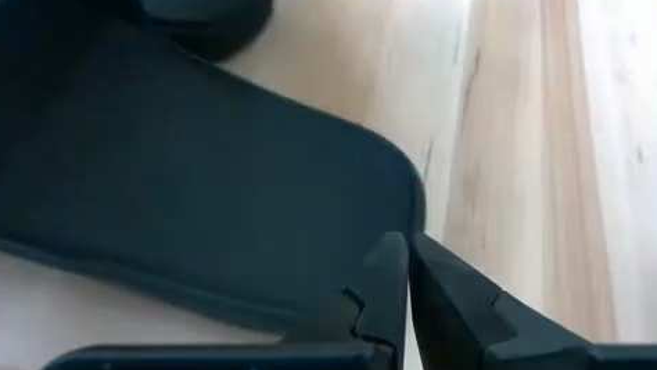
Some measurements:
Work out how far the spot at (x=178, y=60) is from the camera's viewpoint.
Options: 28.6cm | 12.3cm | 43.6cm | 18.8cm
18.8cm
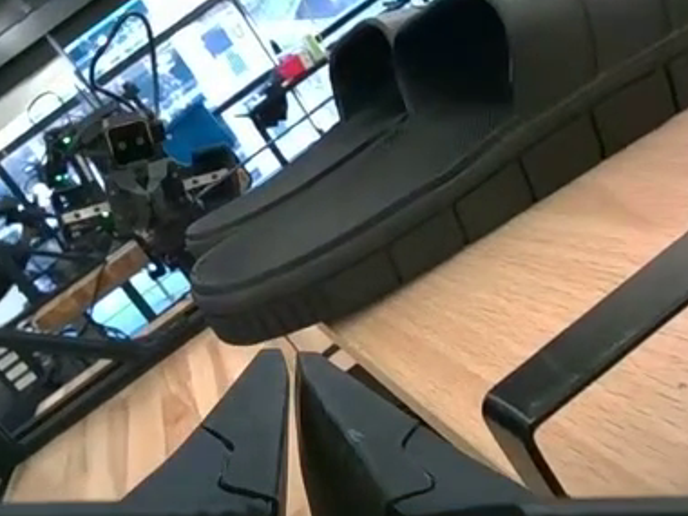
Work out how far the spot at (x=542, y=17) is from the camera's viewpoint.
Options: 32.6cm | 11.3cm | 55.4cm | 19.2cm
19.2cm
